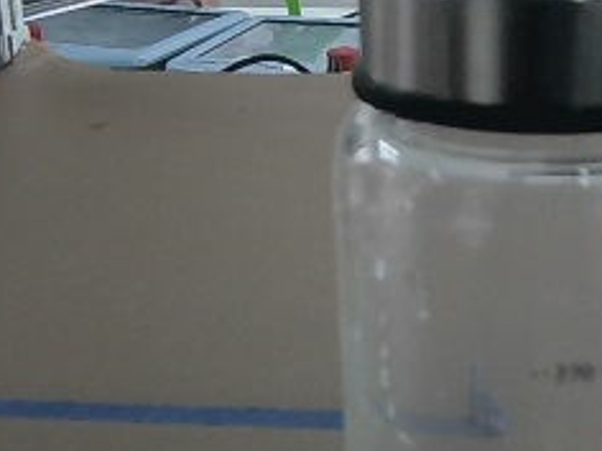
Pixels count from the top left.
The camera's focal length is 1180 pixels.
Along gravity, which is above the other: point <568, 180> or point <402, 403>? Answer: point <568, 180>
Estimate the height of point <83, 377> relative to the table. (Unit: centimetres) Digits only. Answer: 0.0
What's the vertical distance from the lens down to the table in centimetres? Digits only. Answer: 19.1
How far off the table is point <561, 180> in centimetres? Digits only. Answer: 14.3
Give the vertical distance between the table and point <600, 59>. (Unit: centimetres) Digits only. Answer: 15.8
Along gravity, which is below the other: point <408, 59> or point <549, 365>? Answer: point <549, 365>
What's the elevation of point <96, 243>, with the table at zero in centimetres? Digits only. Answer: 0.0
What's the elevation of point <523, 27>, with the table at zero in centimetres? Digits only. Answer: 16.1
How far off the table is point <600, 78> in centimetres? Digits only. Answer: 15.5
